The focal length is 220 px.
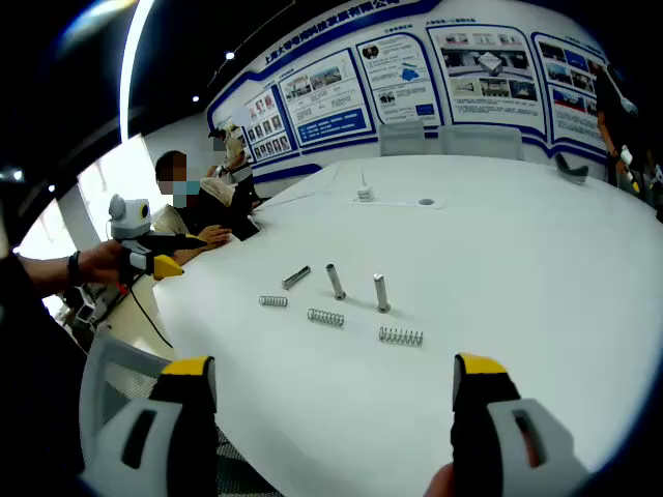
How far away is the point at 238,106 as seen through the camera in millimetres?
2811

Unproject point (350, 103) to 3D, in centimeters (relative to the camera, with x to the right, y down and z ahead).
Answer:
(16.6, -168.5, 196.2)

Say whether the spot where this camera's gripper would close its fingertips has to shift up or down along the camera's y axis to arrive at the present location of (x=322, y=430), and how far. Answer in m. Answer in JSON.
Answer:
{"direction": "down", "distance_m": 0.110}

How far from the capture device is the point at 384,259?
14.32 inches

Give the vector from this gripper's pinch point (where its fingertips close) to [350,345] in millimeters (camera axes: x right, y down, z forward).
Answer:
(14, 45, 120)

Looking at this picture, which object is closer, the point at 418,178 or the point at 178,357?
the point at 178,357

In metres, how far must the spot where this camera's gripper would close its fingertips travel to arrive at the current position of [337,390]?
0.111

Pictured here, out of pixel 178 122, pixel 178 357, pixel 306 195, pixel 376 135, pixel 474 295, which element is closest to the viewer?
pixel 474 295

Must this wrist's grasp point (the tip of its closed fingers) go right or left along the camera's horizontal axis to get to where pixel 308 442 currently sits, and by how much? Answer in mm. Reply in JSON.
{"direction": "left", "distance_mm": 31}

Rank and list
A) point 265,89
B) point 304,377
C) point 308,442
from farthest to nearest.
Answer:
point 265,89 → point 304,377 → point 308,442

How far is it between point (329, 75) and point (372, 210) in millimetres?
2316

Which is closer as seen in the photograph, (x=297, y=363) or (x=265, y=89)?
(x=297, y=363)

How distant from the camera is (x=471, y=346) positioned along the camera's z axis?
7.58 inches

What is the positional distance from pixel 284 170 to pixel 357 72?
1.934 meters

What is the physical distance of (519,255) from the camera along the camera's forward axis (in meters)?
0.267

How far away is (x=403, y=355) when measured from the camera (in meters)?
0.214

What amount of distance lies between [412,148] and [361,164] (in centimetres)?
101.5

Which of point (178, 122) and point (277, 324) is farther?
point (178, 122)

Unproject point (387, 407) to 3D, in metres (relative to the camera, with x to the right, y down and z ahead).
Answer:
(0.051, 0.147, 0.171)

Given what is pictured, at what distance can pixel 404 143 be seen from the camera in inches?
68.36

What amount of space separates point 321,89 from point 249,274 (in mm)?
2526

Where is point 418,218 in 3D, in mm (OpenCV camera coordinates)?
(178, -81, 443)

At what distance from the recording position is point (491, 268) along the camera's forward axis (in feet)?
0.885

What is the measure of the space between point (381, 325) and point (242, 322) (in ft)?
0.733

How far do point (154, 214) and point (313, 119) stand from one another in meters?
3.373

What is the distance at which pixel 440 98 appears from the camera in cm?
143.4

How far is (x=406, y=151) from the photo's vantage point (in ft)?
5.737
